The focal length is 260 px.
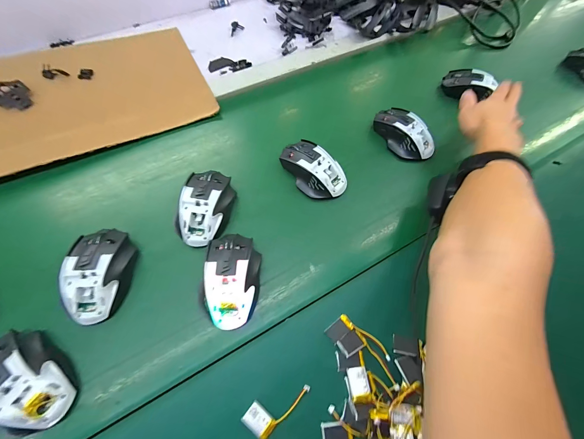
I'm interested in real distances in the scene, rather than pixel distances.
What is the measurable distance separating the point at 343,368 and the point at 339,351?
0.018 meters

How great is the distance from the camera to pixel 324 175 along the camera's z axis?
0.398 metres

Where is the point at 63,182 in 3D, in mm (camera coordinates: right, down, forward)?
(-355, -58, 408)

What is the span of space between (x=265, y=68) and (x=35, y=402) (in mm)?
601

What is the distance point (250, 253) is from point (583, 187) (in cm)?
72.9

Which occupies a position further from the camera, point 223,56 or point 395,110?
point 223,56

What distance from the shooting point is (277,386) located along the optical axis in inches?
11.83

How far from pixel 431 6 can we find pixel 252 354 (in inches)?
32.51

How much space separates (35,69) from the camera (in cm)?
48.1

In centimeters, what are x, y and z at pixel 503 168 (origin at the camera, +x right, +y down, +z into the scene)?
(21.9, -5.2, 27.2)

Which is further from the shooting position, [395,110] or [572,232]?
[572,232]

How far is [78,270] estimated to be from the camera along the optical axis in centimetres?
31.7

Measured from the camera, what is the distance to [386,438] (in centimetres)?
25.6

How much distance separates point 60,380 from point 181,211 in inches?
8.78

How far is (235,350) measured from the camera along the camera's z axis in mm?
315

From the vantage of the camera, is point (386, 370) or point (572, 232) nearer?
point (386, 370)

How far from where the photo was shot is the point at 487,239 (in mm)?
215

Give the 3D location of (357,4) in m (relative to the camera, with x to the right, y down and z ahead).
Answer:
(0.157, -0.513, 0.627)

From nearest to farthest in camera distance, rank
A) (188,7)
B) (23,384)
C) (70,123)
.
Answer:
(23,384) < (70,123) < (188,7)

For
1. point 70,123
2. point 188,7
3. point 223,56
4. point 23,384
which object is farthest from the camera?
point 188,7

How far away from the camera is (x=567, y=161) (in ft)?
1.982

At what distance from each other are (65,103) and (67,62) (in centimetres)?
10.0

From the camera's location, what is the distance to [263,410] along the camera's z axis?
0.281m
